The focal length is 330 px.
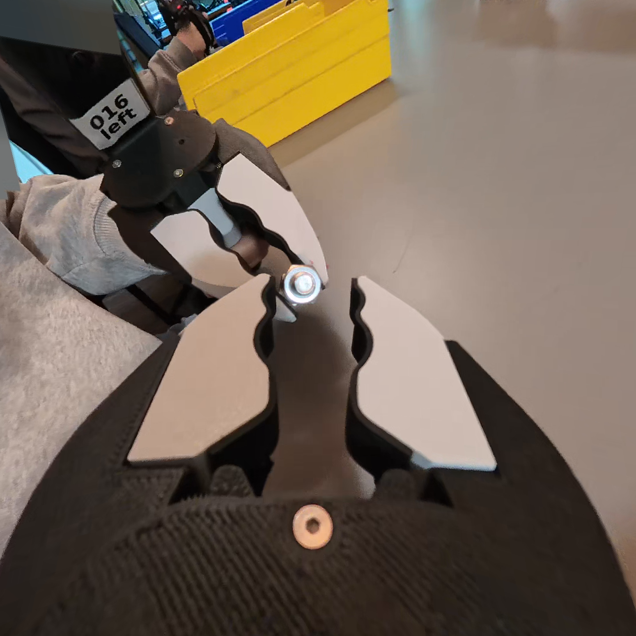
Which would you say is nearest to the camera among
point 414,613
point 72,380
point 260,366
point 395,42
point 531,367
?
point 414,613

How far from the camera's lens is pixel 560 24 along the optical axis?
0.39 m

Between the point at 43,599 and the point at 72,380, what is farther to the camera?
the point at 72,380

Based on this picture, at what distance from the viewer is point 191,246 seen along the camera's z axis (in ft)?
0.56

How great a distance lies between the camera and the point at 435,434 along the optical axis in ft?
0.23

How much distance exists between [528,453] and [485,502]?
0.02 metres

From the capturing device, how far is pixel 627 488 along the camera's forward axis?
0.13m

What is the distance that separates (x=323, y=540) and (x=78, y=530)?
0.129 feet

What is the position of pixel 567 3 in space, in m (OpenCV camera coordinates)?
(0.327, -0.413, 0.413)

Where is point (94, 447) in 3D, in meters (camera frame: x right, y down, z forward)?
(-0.044, 0.025, 0.066)

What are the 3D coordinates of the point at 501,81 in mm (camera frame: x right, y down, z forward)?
(202, -261, 351)

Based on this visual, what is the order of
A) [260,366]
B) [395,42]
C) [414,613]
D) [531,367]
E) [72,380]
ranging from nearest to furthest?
1. [414,613]
2. [260,366]
3. [531,367]
4. [72,380]
5. [395,42]

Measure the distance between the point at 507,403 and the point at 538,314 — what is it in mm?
134

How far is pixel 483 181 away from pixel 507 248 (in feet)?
0.26

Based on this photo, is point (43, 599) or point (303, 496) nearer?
point (43, 599)

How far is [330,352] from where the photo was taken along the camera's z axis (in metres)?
0.22

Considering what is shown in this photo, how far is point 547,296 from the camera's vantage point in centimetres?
18.9

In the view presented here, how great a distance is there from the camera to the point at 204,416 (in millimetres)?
73

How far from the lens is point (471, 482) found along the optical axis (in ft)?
0.21

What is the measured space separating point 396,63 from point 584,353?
1.754 feet

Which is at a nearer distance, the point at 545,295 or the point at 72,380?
the point at 545,295

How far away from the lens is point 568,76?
0.31m

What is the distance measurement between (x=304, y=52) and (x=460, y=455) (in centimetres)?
48.7
